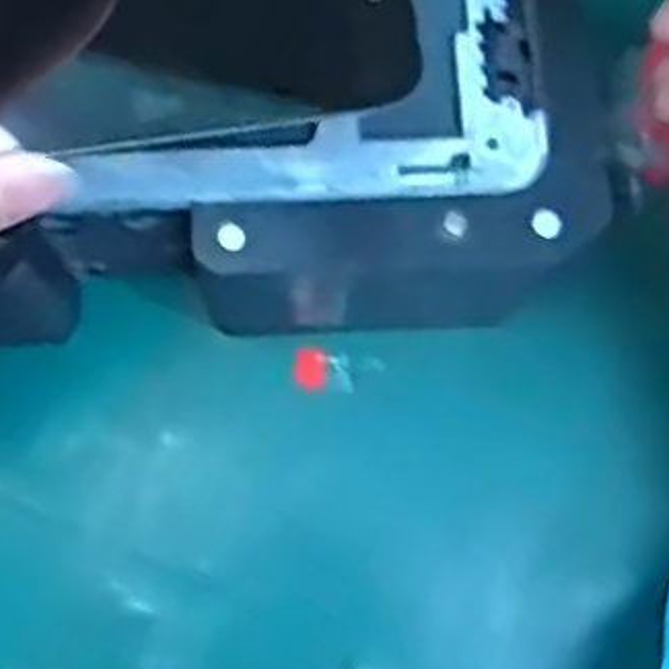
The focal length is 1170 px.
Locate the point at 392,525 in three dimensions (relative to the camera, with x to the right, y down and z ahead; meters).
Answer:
(0.017, 0.057, 0.367)

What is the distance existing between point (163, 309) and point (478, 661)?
0.464 ft

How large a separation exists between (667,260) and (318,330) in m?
0.11

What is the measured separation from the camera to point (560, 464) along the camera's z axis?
37.3 cm

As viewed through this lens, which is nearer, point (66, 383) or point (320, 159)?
point (320, 159)

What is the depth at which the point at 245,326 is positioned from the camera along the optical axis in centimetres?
36.8

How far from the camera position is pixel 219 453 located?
14.23 inches

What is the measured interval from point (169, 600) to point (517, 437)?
116 mm

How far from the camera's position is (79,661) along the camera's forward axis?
13.60 inches

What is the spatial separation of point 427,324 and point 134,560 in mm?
112

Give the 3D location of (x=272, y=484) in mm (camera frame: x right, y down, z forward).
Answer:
(-19, 45, 362)

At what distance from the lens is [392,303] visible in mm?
365

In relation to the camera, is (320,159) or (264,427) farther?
(264,427)

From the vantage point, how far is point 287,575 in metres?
0.36

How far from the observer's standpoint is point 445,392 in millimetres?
370

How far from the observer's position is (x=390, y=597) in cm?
36.2

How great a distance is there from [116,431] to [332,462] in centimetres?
6.6

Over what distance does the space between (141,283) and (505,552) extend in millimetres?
139

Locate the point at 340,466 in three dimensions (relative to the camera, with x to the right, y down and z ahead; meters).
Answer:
(0.002, 0.039, 0.366)

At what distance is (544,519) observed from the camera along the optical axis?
1.217ft
